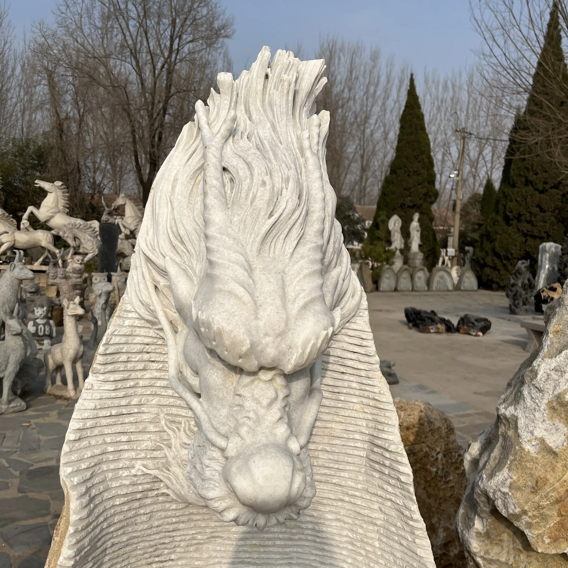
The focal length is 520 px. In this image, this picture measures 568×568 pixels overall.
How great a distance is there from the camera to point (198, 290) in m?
1.05

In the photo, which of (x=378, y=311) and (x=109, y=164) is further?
(x=109, y=164)

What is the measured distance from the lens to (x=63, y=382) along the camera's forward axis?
5.64 metres

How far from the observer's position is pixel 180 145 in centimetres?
137

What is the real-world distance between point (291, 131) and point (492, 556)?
59.3 inches

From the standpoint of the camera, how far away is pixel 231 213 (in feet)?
3.66

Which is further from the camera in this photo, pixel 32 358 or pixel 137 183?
pixel 137 183

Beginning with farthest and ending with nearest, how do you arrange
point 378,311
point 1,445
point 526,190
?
point 526,190 → point 378,311 → point 1,445

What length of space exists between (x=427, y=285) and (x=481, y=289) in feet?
7.09

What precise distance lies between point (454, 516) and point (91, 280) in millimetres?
8758

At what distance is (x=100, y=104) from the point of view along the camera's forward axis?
43.2 ft

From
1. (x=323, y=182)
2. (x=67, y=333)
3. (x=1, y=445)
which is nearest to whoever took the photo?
(x=323, y=182)

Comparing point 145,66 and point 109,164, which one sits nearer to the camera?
point 145,66

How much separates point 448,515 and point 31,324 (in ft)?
19.1

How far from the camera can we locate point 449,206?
2662 cm

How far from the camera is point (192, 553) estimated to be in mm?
1470

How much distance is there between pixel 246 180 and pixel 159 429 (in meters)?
0.72

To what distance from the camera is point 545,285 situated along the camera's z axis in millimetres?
10367

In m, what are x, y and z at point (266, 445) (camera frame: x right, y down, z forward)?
(-0.03, 0.30, 0.96)

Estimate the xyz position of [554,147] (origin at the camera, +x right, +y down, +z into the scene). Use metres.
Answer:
(3.17, -1.60, 6.06)

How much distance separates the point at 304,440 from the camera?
3.48ft

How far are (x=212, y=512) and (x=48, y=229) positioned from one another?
14.4 m

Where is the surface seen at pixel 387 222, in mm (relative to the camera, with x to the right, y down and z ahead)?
(3280, -1954, 16406)
